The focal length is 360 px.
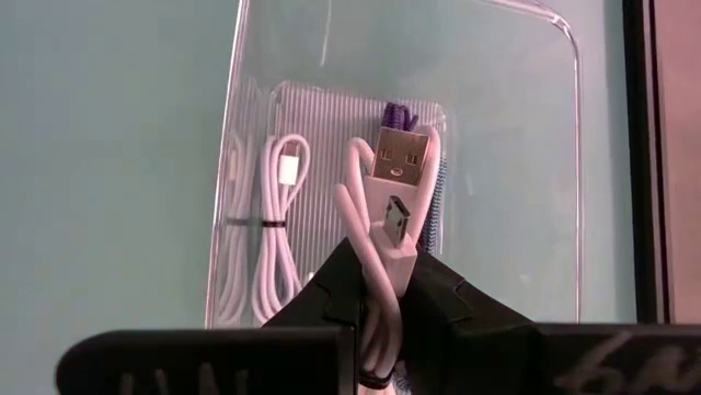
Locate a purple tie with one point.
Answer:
(393,115)

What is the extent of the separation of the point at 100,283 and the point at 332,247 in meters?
0.132

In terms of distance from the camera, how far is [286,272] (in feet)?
0.701

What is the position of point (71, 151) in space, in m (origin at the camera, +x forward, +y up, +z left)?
(0.193, 0.023, 0.152)

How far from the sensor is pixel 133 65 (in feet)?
0.667

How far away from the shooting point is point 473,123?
257 mm

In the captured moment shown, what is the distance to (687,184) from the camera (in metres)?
0.303

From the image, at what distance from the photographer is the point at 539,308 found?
26.2 centimetres

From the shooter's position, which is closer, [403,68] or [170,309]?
[170,309]

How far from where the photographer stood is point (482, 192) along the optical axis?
256 millimetres

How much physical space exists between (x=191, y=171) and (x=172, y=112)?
0.036 m

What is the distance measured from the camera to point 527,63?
0.271 m

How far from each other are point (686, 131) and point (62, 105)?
467 mm

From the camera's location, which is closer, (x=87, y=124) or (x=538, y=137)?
(x=87, y=124)

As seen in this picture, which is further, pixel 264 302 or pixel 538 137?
pixel 538 137

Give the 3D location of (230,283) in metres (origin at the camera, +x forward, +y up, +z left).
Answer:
(0.209, -0.053, 0.070)

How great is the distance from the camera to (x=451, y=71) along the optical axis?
0.255m

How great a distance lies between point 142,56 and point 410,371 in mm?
218
